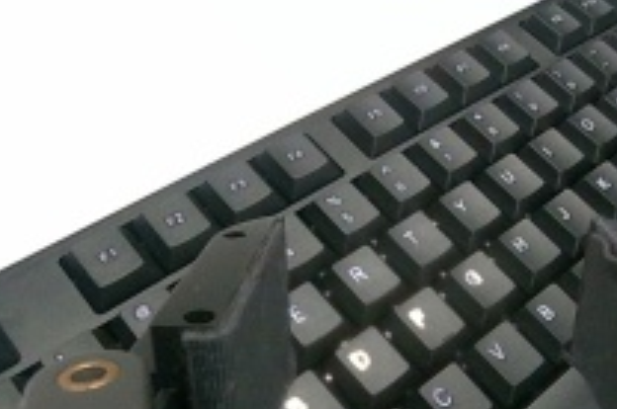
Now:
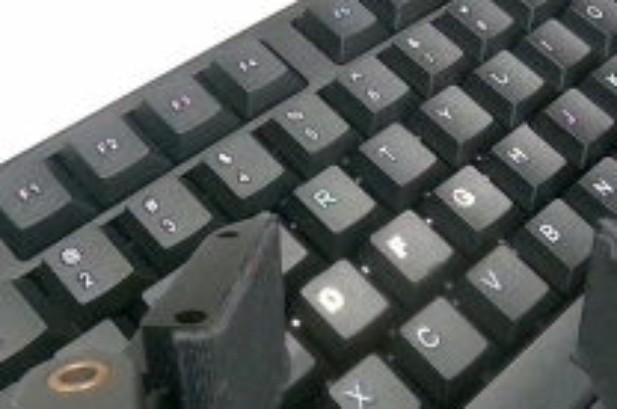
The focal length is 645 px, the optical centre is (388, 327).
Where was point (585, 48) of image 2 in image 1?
[579, 155]
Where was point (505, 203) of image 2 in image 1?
[509, 284]
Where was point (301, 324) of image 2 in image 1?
[333, 379]
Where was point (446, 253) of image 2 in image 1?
[458, 326]
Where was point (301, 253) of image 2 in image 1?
[336, 320]
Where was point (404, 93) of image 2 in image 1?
[426, 186]
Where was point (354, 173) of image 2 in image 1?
[382, 253]
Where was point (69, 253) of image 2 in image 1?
[142, 309]
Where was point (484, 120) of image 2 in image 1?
[493, 212]
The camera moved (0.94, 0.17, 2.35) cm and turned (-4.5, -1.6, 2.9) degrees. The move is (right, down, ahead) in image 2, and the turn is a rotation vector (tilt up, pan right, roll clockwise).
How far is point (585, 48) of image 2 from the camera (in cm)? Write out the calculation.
Match in image 1: (579, 155)
Lens distortion: small
Corrected for the turn = (579, 155) rotated by (4.5, 1.6, -2.9) degrees = (593, 87)
Parallax in y = 87 - 48 = 39 px
Pixels from centre = 87 - 327 = -240 px
Depth = (focal length × move down - pixels from centre × move ahead) / parallax = (645 × 0.17 - (-240) × 2.35) / 39 = (109.65 - (-564)) / 39 = 673.65 / 39 = 17.3 cm
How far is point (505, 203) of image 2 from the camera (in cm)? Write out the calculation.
Match in image 1: (509, 284)
Lens distortion: small
Corrected for the turn = (509, 284) rotated by (4.5, 1.6, -2.9) degrees = (525, 226)
Parallax in y = 226 - 203 = 23 px
Pixels from centre = 226 - 327 = -101 px
Depth = (focal length × move down - pixels from centre × move ahead) / parallax = (645 × 0.17 - (-101) × 2.35) / 23 = (109.65 - (-237.35)) / 23 = 347 / 23 = 15.1 cm
